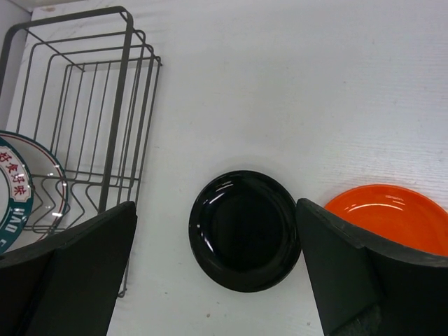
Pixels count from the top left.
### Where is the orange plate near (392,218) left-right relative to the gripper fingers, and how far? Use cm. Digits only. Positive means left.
-18.6

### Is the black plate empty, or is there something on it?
The black plate is empty.

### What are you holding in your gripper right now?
Nothing, it's open and empty.

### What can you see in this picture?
A black plate and an orange plate lie on a white surface beside a dark wire rack holding a white dish with a green patterned rim, with my two dark gripper fingers in front.

